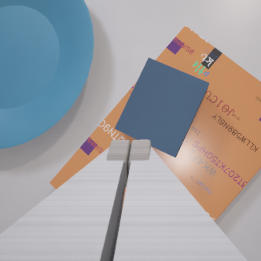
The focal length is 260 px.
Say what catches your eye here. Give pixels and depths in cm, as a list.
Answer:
- book [217,129]: 23.8 cm
- plate [14,57]: 29.7 cm
- block [162,106]: 21.8 cm

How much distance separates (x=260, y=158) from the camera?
0.228 meters

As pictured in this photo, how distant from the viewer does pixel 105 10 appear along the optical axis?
11.27 inches

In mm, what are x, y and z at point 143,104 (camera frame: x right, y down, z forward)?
(11, -22, 222)

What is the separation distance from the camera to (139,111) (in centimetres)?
22.2

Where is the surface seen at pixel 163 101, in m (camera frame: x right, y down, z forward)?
(0.027, -0.024, 0.219)

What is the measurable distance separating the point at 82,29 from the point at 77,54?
2.6cm

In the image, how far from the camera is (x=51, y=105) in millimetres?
272

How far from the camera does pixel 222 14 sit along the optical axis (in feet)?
0.855

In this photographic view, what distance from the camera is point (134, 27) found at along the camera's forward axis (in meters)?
0.278

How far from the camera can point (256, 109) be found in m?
0.233

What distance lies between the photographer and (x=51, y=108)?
0.271m

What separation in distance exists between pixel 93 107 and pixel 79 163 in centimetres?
6.0
